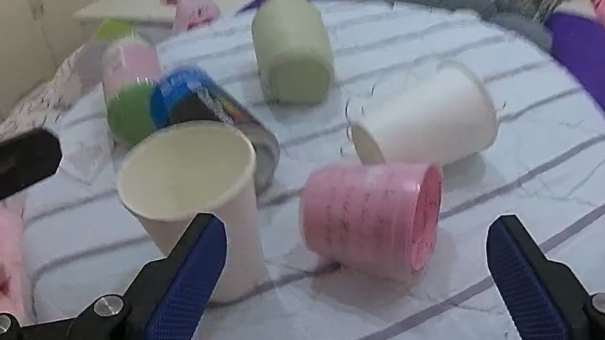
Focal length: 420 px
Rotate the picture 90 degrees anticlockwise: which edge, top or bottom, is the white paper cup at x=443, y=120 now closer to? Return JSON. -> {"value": "top"}
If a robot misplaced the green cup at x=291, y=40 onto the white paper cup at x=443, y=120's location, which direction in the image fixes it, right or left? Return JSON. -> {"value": "left"}
